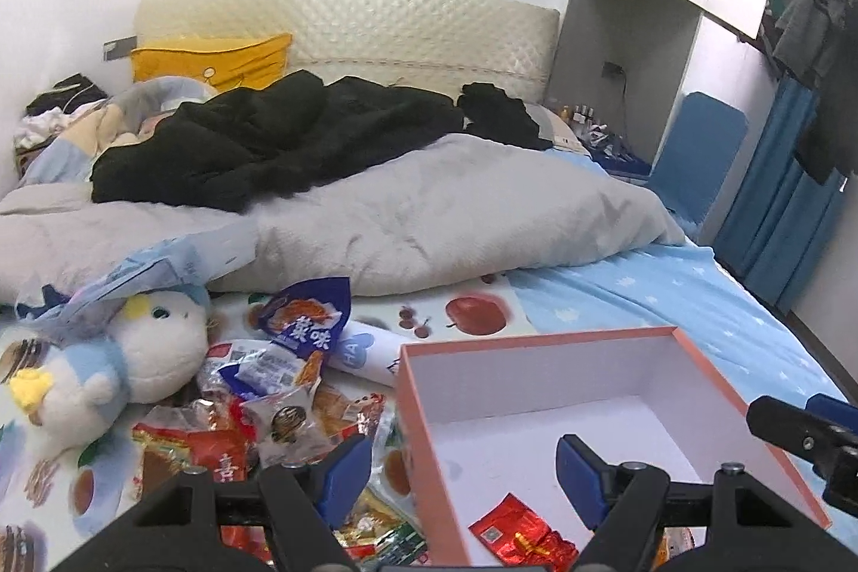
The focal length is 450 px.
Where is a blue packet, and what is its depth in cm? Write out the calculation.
Pixel: (311, 323)
Endpoints: (300, 282), (310, 357)
Size in the image = √((310 − 300)² + (357 − 282)²) = 76 px
Actual size ≈ 8.0 cm
Depth = focal length × actual size / size in the image = 450 × 8.0 / 76 = 47.4 cm
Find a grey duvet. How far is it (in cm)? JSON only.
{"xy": [442, 227], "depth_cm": 65.3}
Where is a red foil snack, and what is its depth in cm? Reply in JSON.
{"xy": [516, 532], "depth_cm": 37.9}
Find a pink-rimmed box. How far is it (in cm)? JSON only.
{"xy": [433, 490], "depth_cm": 31.7}
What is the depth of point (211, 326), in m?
0.52
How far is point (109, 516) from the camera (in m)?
0.30
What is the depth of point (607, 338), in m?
0.47
